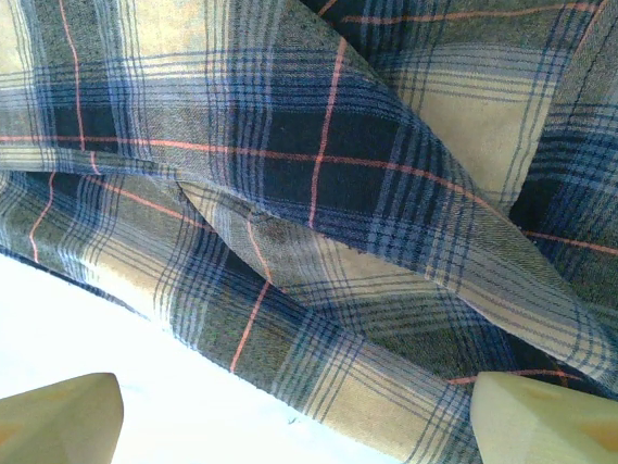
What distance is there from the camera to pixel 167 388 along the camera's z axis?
0.256 meters

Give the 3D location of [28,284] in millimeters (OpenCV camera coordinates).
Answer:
(-184, 34, 271)

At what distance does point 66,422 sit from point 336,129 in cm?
10.9

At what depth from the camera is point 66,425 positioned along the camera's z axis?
0.071m

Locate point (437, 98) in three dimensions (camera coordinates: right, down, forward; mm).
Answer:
(46, -48, 156)

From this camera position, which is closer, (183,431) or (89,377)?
(89,377)

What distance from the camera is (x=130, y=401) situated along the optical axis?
27.0 centimetres

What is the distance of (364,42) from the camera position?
6.29 inches

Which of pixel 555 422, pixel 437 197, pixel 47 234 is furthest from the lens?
pixel 47 234

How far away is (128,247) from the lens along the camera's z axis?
0.209 metres

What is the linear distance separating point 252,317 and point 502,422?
4.92 inches

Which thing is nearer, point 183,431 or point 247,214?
point 247,214

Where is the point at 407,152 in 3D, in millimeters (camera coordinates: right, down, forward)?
(31, -25, 135)

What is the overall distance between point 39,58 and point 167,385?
0.192 m

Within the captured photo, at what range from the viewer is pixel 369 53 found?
16.1cm

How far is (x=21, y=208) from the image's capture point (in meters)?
0.236

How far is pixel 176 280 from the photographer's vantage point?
0.652 ft

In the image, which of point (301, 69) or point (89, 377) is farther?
point (301, 69)

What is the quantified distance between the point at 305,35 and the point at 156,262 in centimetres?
12.4

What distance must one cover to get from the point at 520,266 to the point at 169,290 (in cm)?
14.7

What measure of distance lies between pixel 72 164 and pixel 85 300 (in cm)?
9.4

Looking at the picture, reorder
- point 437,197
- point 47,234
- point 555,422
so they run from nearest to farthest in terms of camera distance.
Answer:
point 555,422 → point 437,197 → point 47,234

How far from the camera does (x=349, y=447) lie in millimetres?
225
